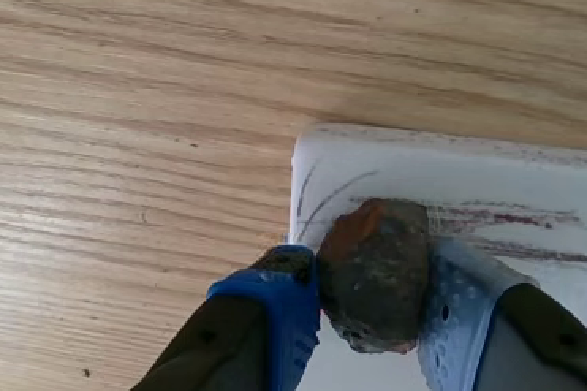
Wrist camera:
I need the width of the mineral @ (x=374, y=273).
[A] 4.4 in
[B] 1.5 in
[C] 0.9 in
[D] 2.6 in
C
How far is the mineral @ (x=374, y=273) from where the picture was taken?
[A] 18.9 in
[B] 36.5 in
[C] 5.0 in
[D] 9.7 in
C
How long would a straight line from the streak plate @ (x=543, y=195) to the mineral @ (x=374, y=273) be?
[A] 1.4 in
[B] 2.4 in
A
